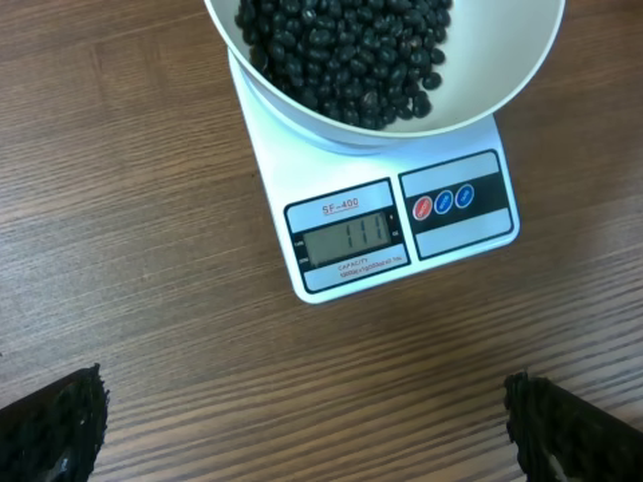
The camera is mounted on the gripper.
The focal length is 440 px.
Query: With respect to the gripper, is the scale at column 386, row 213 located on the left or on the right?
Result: right
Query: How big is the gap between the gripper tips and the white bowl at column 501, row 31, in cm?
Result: 21.9
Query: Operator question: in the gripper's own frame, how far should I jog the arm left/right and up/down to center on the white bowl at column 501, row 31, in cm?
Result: 9.7 to the right; 7.2 up
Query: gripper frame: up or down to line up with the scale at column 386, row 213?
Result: down
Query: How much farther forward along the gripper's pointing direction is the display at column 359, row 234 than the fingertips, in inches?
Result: 6.6
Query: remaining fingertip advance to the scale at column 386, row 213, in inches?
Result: 6.9
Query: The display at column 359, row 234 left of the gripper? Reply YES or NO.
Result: NO
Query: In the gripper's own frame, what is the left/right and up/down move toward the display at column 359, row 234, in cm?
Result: 2.6 to the right; 4.0 down
